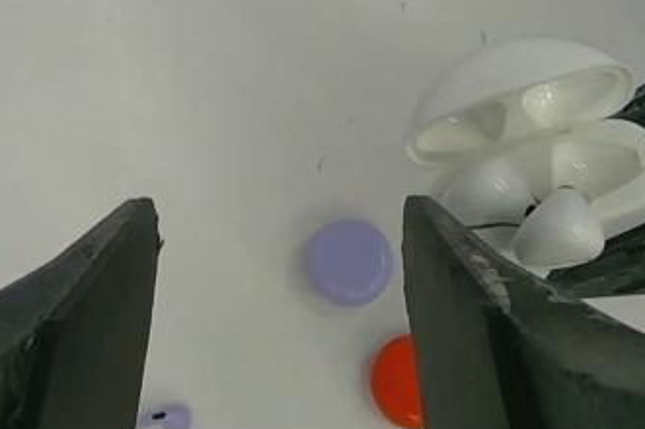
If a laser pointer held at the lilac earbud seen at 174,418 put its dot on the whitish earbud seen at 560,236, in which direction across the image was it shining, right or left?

right

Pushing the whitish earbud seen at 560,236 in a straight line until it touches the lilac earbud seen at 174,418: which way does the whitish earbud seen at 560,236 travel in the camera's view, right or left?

left

